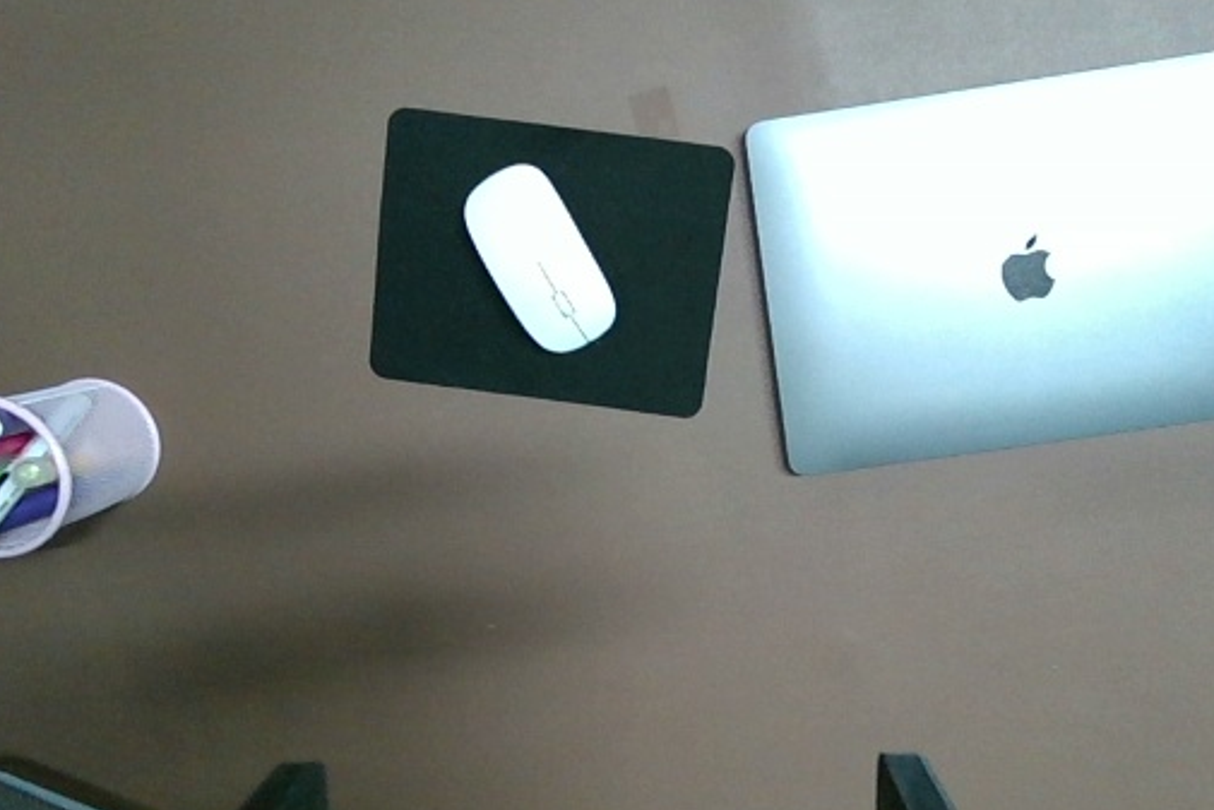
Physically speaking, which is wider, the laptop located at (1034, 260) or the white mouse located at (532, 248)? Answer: laptop
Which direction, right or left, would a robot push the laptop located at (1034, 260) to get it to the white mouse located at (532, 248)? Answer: left
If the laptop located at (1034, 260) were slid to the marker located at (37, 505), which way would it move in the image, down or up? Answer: down
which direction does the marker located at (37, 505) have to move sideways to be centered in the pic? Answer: right
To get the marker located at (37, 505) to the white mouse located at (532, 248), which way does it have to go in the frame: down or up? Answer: up
